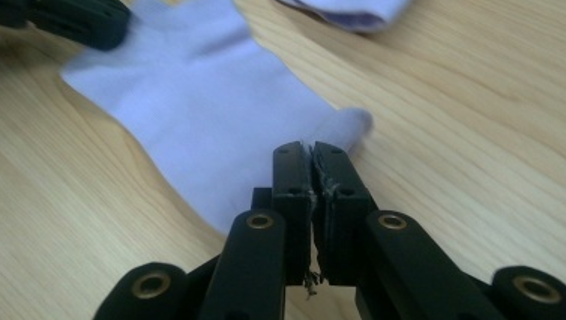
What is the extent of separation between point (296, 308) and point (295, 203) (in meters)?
0.073

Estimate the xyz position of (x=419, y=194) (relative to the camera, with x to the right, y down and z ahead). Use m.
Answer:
(0.060, 0.015, 0.146)

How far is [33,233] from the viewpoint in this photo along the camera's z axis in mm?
144

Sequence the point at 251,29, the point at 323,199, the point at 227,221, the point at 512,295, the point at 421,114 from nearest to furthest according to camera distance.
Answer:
the point at 512,295 → the point at 323,199 → the point at 227,221 → the point at 421,114 → the point at 251,29

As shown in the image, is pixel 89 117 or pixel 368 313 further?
pixel 89 117

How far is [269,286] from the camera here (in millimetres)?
54

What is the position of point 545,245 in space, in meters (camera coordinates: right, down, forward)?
(0.108, 0.035, 0.137)

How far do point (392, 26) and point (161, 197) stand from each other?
0.496 ft

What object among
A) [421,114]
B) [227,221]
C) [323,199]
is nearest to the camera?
[323,199]

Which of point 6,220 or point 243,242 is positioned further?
point 6,220

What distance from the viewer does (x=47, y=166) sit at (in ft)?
0.512

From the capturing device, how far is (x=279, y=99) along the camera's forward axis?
0.535 ft

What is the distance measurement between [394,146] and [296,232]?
0.309ft

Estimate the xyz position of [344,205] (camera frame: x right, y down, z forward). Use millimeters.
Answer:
(14, 10, 75)

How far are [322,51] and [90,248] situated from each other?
148mm

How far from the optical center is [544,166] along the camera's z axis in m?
0.149

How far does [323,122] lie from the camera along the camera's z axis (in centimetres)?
14.8

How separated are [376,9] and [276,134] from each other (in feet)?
0.243

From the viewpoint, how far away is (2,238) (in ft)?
0.471

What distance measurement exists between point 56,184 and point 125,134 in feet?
0.129

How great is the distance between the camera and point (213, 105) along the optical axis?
0.163 metres

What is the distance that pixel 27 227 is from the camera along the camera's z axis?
0.476ft
